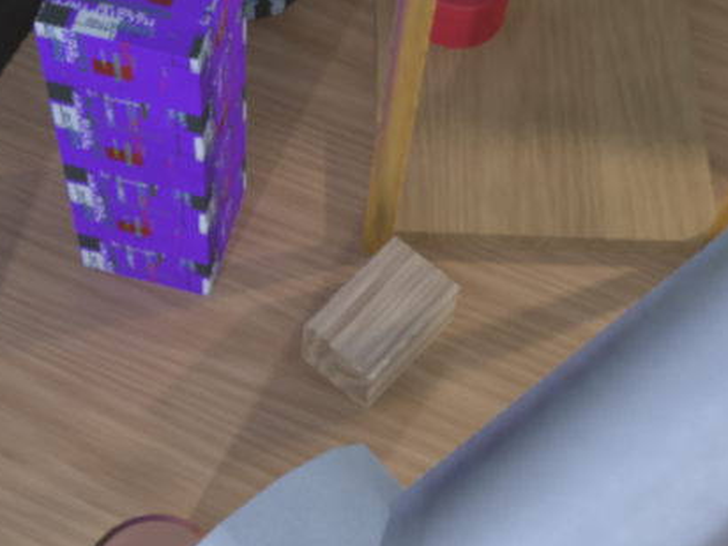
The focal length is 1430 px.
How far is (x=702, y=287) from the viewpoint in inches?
11.92

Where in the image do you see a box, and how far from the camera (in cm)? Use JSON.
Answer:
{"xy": [149, 92], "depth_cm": 56.6}

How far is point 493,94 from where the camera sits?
2.509ft

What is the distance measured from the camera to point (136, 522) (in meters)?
0.516

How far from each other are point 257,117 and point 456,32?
0.116 meters

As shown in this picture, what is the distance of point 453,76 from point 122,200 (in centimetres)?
21.2

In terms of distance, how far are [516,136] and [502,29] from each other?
71 mm

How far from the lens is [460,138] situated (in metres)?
0.750

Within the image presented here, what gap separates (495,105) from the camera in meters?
0.762

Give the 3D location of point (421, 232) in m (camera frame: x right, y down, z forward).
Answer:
(0.029, -0.021, 0.722)

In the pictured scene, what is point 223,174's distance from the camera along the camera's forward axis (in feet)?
2.169

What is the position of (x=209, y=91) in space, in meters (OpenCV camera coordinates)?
(-0.062, -0.074, 0.576)

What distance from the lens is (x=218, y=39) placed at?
0.568 m

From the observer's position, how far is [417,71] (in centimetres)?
59.3
